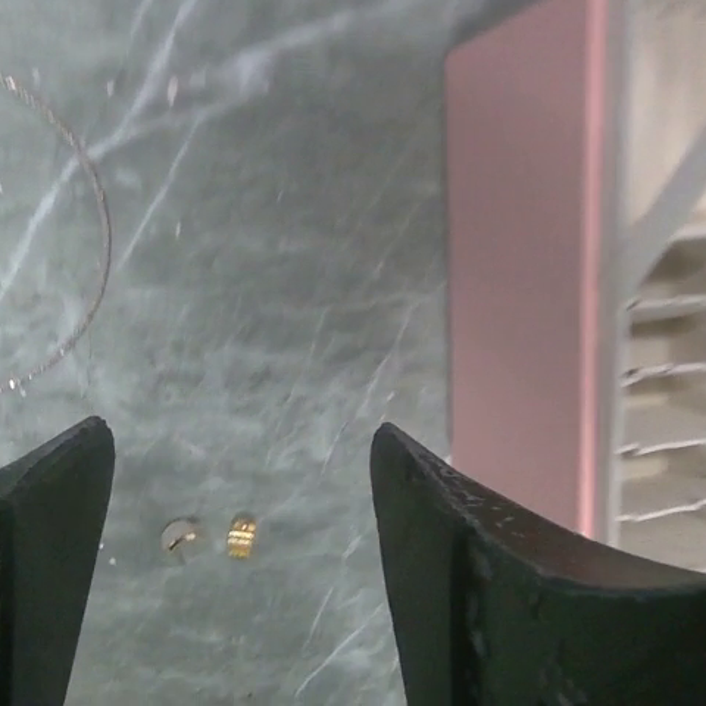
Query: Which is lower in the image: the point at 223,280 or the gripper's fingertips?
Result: the gripper's fingertips
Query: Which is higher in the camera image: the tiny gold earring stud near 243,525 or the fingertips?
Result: the fingertips
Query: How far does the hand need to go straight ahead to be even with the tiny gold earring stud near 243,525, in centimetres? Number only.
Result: 2.2
